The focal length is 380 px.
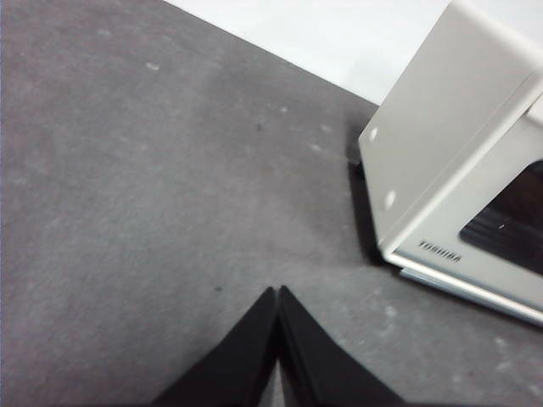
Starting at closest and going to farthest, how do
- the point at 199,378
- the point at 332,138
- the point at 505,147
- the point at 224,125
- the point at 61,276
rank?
the point at 199,378 → the point at 61,276 → the point at 505,147 → the point at 224,125 → the point at 332,138

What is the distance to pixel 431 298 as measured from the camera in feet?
1.21

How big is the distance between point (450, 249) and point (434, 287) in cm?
7.1

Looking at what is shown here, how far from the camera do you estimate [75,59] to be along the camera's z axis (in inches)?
15.91

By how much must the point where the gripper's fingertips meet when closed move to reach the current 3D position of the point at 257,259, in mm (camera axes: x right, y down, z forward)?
(-17, 14, 185)

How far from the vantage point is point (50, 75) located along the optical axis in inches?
14.45

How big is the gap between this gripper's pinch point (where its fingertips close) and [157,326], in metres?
0.14

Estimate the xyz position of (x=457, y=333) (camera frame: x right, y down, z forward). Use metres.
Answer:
(0.161, 0.116, 0.347)

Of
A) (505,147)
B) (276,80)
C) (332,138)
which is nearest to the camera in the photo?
(505,147)

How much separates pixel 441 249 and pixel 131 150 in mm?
280

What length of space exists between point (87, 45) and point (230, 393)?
47.3 centimetres

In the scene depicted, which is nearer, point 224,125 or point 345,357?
point 345,357

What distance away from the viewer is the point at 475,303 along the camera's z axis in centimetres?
39.3

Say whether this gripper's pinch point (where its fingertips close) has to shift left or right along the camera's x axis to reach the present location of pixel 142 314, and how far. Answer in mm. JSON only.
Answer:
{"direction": "left", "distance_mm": 83}

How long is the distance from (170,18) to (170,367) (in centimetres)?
55.8

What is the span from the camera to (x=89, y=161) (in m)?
0.31

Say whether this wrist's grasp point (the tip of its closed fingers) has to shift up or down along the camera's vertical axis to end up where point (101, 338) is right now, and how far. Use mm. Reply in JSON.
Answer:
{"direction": "down", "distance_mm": 45}

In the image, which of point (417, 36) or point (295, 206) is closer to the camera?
point (295, 206)

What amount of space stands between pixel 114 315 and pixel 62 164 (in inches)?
5.26

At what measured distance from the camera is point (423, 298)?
0.36 m

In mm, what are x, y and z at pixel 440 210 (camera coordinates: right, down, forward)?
(126, 5, 299)

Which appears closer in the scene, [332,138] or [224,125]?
[224,125]

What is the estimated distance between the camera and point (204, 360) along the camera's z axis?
0.08m

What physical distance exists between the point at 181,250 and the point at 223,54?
40.6 centimetres

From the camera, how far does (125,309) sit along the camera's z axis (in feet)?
0.76

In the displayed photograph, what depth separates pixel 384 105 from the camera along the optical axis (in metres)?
0.45

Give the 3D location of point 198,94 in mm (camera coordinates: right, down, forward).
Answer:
(-95, -132, 465)
